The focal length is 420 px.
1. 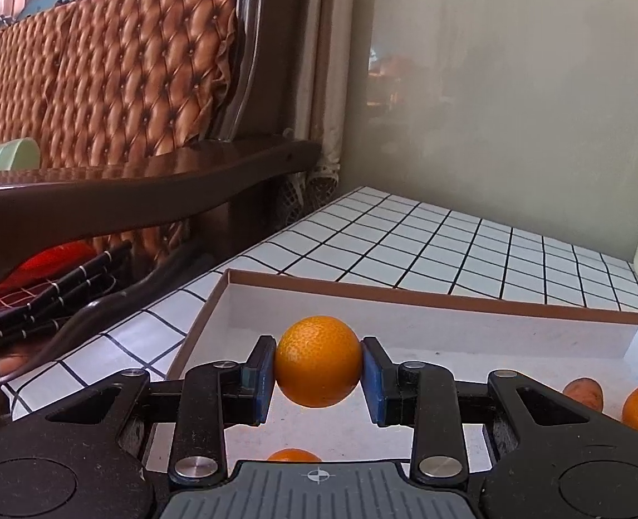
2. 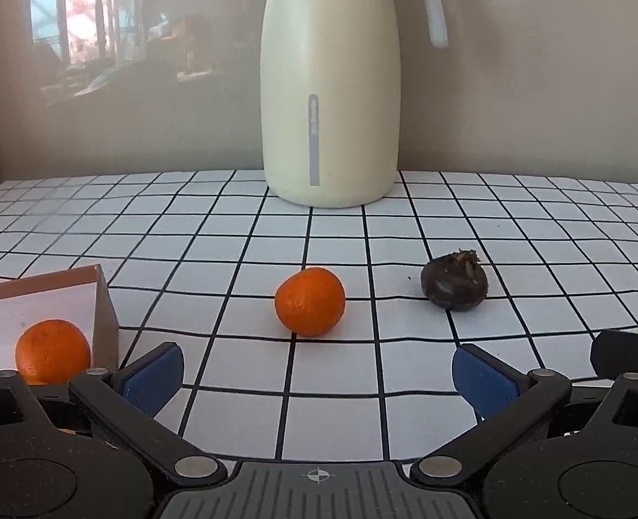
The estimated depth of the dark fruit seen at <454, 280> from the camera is 0.247 meters.
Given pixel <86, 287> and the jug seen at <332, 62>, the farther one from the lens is the jug seen at <332, 62>.
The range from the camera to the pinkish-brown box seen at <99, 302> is 0.197 meters.
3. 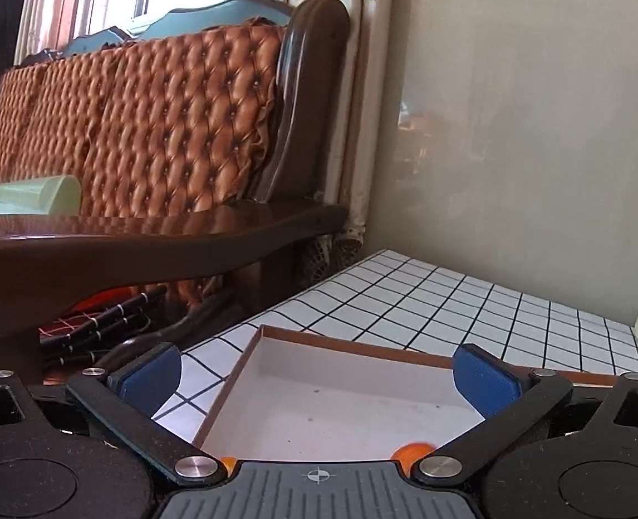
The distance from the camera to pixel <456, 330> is 0.458 meters.
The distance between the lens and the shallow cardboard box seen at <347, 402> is 0.312 meters.
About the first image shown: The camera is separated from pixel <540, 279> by 0.417 meters.
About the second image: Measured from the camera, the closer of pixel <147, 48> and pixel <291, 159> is pixel <291, 159>.
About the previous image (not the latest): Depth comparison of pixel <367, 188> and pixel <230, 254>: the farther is pixel <367, 188>.
